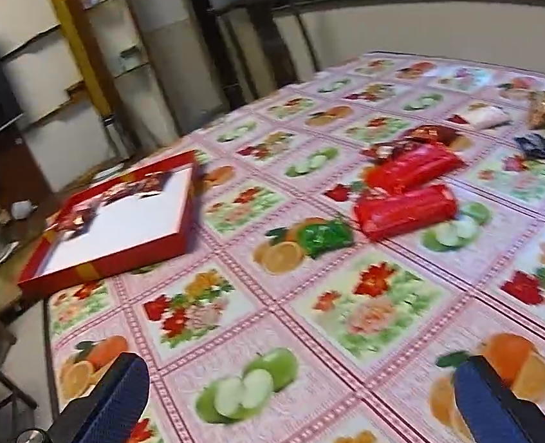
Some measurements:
Along the camera's viewing axis, pixel (76, 241) is 559 millimeters out.
Along the camera's viewing axis, pixel (145, 235) is 507 millimeters out.
Along the camera's viewing axis, pixel (108, 160) is 2365 millimeters out.
